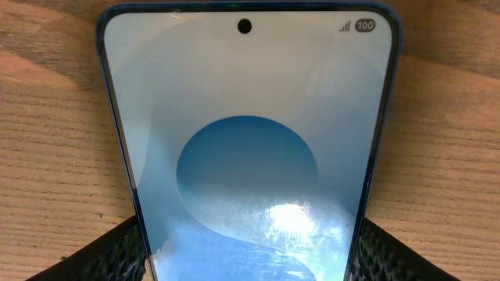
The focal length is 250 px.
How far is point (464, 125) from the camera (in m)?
0.081
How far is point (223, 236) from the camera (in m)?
0.088
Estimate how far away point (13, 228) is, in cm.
10.0
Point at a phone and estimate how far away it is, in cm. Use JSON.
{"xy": [248, 82], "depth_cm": 6.8}
